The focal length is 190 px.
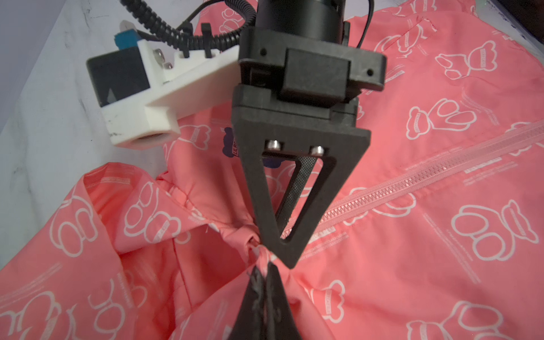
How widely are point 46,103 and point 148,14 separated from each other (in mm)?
316

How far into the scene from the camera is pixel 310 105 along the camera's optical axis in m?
0.09

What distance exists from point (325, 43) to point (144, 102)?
0.319ft

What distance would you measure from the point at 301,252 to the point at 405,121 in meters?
0.16

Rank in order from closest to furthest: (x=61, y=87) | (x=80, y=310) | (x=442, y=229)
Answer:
1. (x=80, y=310)
2. (x=442, y=229)
3. (x=61, y=87)

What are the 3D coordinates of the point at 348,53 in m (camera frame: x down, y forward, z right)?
(-0.046, 0.082, 0.034)

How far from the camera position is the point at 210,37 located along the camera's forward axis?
11.2 cm

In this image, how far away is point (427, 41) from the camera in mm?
246

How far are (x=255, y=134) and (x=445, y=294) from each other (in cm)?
17.8

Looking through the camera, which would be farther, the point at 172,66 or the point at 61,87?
the point at 61,87

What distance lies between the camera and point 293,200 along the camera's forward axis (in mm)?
130

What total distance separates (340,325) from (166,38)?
0.684 feet

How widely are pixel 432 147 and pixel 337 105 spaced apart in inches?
5.66

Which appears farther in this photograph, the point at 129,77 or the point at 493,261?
the point at 493,261

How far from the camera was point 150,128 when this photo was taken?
106mm

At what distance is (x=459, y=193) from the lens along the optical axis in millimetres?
159

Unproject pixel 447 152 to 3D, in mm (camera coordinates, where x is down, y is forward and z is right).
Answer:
(-13, 174, 163)

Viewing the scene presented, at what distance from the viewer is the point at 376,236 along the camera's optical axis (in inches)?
6.11

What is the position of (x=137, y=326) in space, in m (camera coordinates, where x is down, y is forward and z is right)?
(0.109, 0.138, -0.096)

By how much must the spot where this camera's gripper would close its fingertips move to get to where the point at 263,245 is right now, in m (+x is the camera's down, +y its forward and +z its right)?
(-0.005, 0.023, -0.004)

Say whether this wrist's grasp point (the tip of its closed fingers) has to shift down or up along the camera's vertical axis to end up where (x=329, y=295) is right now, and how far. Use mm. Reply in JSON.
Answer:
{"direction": "down", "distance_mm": 40}

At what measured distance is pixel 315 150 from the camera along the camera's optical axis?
97 mm

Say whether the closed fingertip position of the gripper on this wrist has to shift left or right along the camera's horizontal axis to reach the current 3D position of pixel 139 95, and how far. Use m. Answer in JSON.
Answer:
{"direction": "left", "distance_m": 0.071}

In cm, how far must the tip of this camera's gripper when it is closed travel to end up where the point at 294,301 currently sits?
2.3

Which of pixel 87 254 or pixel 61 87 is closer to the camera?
pixel 87 254

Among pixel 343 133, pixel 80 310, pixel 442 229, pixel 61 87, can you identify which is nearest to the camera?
pixel 343 133

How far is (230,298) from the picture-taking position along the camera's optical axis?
0.340 ft
